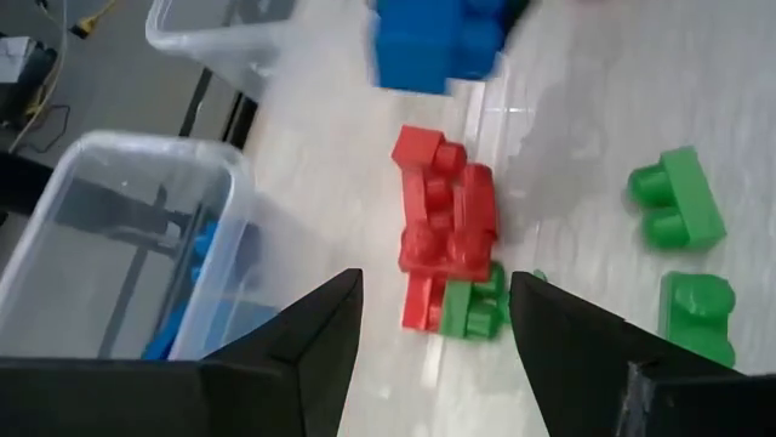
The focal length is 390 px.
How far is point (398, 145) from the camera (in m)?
0.343
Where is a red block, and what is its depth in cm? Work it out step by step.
Position in the image: (421, 317)
Edge pixels: (405, 299), (441, 305)
Span in pixels = √((441 − 405)² + (305 − 299)²) = 36 px
Physical span ≈ 2.7 cm
Depth = focal length × physical span ÷ span in pixels = 390 × 2.7 ÷ 36 = 29.2 cm
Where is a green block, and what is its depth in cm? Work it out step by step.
Position in the image: (669, 188)
Edge pixels: (659, 161), (691, 248)
Span in pixels = √((691 − 659)² + (248 − 161)²) = 93 px
Physical span ≈ 6.3 cm
Depth = focal length × physical span ÷ span in pixels = 390 × 6.3 ÷ 93 = 26.4 cm
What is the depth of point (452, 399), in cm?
29.7
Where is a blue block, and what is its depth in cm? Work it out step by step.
Position in the image: (418, 24)
Edge pixels: (375, 46), (455, 46)
Span in pixels = 455 − 375 = 80 px
Physical span ≈ 3.5 cm
Depth = focal length × physical span ÷ span in pixels = 390 × 3.5 ÷ 80 = 17.1 cm
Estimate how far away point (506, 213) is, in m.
0.327
